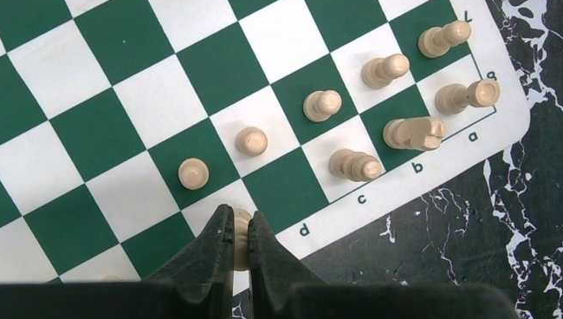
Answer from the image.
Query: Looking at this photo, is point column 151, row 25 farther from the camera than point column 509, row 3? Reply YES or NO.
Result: NO
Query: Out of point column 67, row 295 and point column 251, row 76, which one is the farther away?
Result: point column 251, row 76
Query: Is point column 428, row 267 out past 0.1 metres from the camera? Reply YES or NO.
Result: YES
